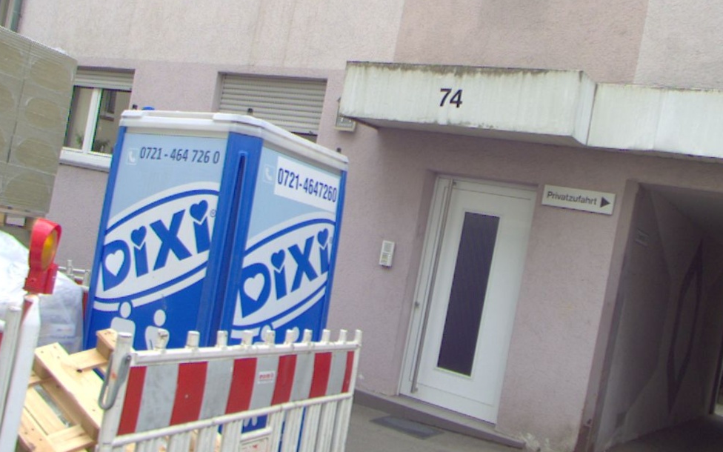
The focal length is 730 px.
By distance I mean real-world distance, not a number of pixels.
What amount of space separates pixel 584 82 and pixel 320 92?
126 inches

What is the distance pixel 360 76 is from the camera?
6789mm

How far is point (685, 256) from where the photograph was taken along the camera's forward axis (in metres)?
8.86

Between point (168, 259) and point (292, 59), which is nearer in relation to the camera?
point (168, 259)

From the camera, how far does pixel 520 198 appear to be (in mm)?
6730

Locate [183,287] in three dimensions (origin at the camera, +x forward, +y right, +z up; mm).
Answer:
(4307, -1039, -348)

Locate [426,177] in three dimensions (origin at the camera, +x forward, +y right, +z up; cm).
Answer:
(709, 64, 45)

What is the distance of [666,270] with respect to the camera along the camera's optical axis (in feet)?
26.4

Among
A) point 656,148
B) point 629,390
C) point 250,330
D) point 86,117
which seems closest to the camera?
point 250,330

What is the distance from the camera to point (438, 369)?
23.0ft

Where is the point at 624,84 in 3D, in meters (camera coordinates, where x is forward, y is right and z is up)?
(6.17, 2.24, 1.16)

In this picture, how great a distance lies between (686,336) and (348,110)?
602 centimetres

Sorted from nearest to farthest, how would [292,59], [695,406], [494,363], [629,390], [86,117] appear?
[494,363] → [629,390] → [292,59] → [86,117] → [695,406]

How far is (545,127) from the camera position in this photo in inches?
227

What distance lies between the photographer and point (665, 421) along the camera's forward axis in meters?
9.51

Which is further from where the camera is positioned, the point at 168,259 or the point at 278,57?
the point at 278,57

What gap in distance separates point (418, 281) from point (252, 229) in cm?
316

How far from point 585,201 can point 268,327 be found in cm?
314

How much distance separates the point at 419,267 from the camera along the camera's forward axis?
7177mm

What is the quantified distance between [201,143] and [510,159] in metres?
3.19

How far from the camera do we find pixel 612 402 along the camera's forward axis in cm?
671

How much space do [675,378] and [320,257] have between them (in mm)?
6738

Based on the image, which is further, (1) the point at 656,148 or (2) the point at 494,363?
(2) the point at 494,363
